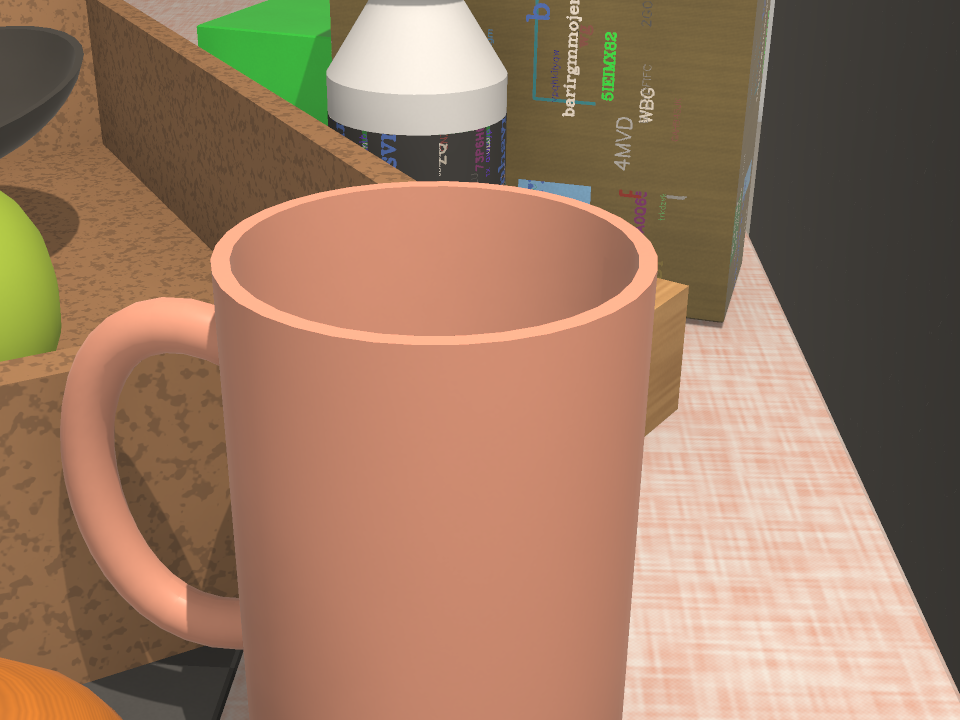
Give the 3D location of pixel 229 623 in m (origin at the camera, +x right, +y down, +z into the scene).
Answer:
(-0.049, 0.051, 0.251)

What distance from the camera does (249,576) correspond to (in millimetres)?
217

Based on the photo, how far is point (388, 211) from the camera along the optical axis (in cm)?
24.2

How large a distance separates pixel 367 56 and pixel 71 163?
10.31 inches

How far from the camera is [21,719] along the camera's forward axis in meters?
0.18

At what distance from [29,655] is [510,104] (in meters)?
0.25

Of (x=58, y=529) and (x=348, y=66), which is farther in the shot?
(x=348, y=66)

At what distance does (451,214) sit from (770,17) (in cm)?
347.4

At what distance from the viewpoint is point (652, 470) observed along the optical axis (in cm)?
36.0

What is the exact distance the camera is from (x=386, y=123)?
38.5 centimetres

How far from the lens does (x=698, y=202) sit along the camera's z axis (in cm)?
42.9

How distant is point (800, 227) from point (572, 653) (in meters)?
1.12

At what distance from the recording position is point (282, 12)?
616 mm

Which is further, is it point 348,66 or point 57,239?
point 57,239

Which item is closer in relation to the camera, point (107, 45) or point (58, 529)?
point (58, 529)

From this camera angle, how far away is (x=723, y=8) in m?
0.40

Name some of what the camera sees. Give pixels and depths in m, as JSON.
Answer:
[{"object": "mug", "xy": [403, 452], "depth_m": 0.187}]

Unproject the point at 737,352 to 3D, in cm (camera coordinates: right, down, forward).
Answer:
(8.6, -0.2, 43.0)
